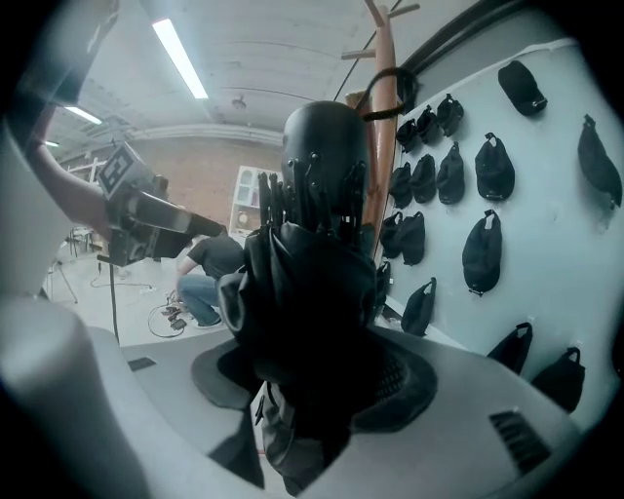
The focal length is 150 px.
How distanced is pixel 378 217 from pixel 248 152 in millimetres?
3168

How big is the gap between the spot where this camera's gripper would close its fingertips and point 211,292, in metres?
1.393

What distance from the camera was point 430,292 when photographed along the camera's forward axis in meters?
0.513

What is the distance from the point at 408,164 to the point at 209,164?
125.69 inches

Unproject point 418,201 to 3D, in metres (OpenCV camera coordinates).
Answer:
(0.544, -0.249, 0.647)

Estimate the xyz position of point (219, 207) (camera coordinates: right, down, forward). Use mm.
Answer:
(-1747, -792, 2435)

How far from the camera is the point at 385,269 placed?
32.12 inches

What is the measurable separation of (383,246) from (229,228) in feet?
8.415

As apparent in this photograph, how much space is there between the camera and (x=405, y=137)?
0.678m

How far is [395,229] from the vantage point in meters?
0.737

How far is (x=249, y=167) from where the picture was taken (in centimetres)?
224.5

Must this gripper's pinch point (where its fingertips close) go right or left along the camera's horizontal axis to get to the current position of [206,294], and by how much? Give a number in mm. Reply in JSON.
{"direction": "left", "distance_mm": 943}

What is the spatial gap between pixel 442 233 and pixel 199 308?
71.32 inches

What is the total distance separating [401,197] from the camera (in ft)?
2.431

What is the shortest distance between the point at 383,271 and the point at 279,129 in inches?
122.87

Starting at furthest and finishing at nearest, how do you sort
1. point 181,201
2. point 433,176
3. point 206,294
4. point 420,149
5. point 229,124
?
1. point 181,201
2. point 229,124
3. point 206,294
4. point 420,149
5. point 433,176

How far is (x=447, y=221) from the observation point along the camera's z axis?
0.499 metres

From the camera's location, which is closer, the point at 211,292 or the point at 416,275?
the point at 416,275

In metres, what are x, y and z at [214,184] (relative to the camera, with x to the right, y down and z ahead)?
(-1.853, -1.222, 2.349)

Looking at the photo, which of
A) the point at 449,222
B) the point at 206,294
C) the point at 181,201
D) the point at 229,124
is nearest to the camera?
the point at 449,222

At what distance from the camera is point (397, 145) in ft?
2.597

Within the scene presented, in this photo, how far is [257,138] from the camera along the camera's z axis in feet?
7.435

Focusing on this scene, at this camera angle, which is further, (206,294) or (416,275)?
(206,294)

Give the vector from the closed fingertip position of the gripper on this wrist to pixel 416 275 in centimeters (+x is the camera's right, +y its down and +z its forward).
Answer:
(50.6, 7.2, 51.6)

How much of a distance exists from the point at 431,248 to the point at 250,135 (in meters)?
3.114

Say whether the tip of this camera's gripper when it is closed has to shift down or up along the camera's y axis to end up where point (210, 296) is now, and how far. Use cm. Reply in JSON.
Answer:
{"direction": "down", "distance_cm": 37.0}
